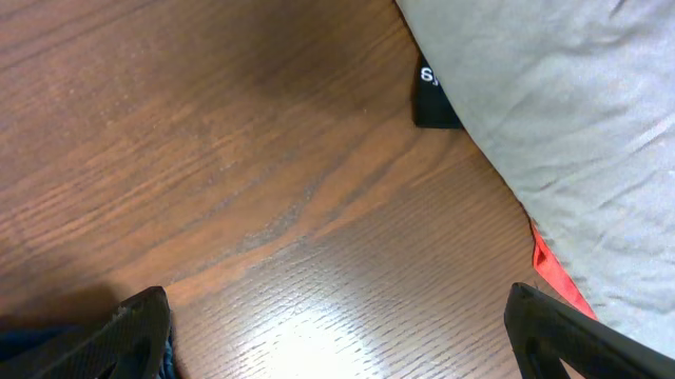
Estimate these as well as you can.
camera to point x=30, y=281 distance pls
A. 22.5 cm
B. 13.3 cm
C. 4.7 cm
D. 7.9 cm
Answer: A. 22.5 cm
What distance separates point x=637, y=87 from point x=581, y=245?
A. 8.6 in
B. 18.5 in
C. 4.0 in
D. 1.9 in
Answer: C. 4.0 in
